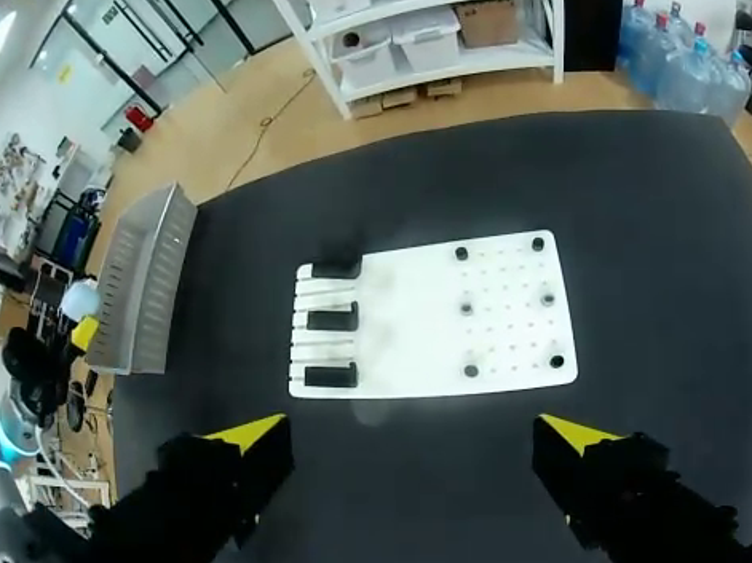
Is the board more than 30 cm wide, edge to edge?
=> No
